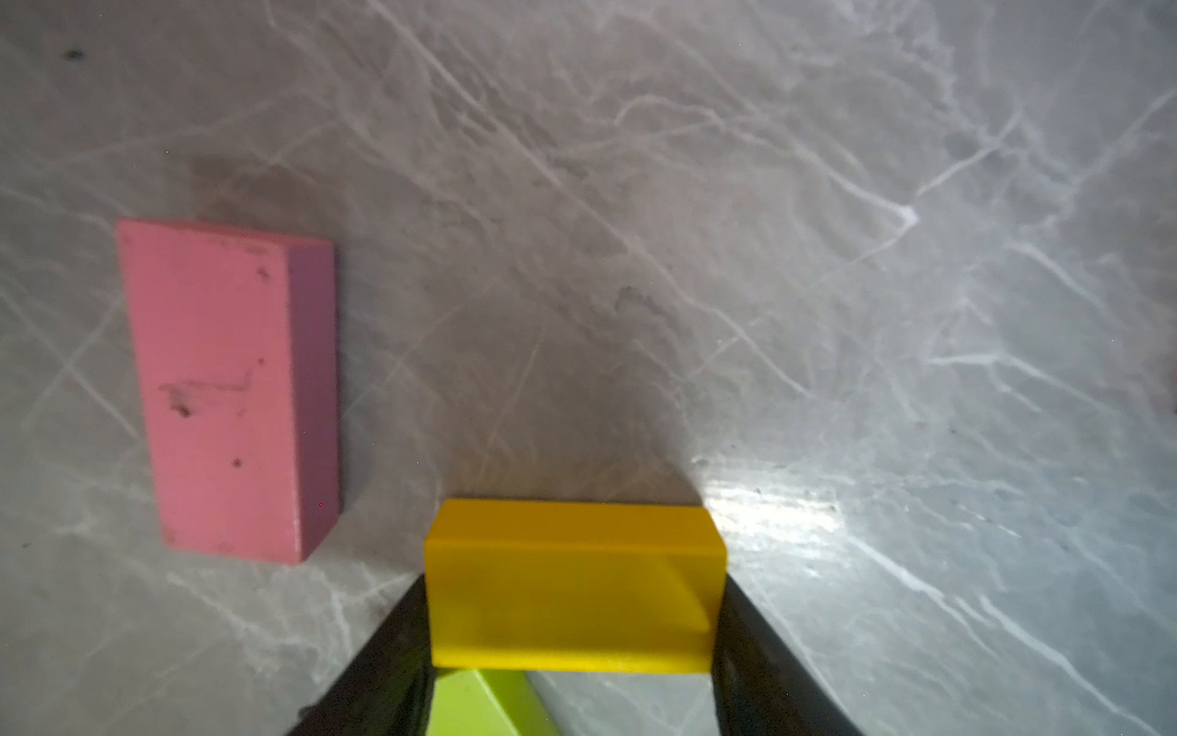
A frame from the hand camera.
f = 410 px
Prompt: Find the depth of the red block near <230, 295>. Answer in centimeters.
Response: 7.0

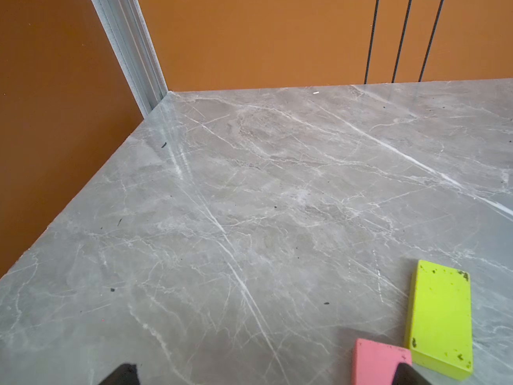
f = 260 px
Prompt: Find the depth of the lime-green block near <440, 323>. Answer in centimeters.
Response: 15.2

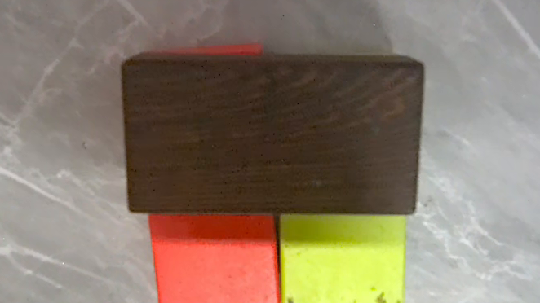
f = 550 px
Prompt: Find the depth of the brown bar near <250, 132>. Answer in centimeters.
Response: 10.9

